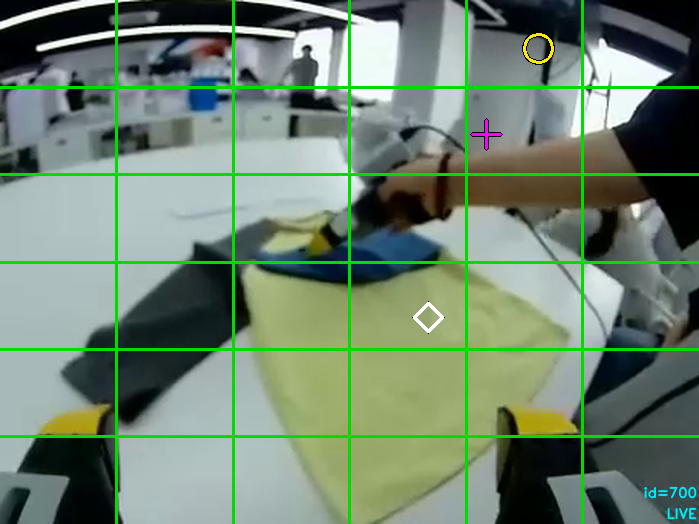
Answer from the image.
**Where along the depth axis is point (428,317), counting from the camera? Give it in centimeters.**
36.5 cm

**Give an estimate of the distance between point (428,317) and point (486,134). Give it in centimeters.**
514.4 cm

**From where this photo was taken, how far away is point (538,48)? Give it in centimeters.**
348.1 cm

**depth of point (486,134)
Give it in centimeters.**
455.9 cm

